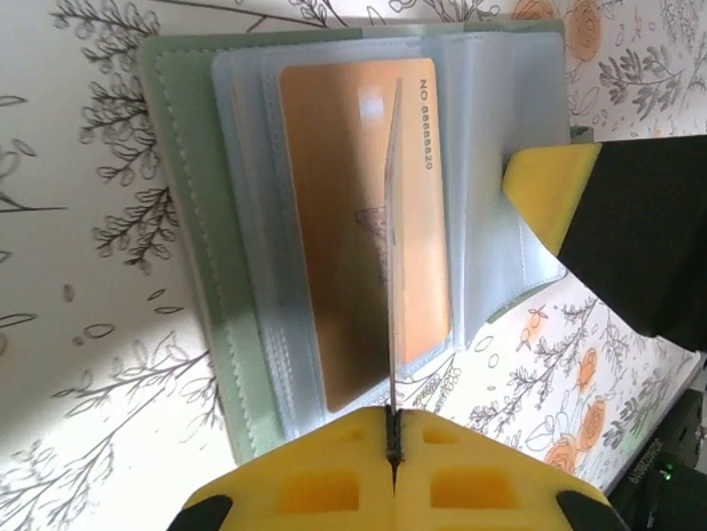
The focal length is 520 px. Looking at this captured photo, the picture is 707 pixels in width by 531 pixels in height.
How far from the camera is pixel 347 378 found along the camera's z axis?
13.7 centimetres

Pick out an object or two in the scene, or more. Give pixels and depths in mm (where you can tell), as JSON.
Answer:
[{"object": "tan-orange card", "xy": [339, 232], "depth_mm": 127}, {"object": "flowered table", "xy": [46, 126], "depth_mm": 95}, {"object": "card holder", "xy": [186, 192], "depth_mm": 113}, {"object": "thin sheet", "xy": [394, 259]}]

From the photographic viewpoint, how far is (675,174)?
0.428 ft

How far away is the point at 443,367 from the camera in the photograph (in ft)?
0.598

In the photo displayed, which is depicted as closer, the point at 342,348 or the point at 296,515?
the point at 296,515

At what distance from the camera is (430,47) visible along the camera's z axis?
14.7 centimetres

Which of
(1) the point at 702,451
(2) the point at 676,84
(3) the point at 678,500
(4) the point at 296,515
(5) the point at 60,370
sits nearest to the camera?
(4) the point at 296,515

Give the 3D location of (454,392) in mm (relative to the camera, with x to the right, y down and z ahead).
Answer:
(37, 46, 189)

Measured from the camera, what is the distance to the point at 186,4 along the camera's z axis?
107 mm

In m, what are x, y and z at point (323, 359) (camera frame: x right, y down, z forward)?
(-0.007, 0.023, 0.131)

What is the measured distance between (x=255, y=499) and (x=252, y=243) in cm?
6.3

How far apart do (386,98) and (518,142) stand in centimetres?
7.1

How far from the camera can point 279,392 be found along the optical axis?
0.421 ft

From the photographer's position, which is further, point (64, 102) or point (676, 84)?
point (676, 84)

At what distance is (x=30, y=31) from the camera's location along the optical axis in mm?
91

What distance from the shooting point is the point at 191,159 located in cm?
11.2

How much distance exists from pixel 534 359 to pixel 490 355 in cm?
3.6

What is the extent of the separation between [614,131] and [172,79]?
21.6 centimetres
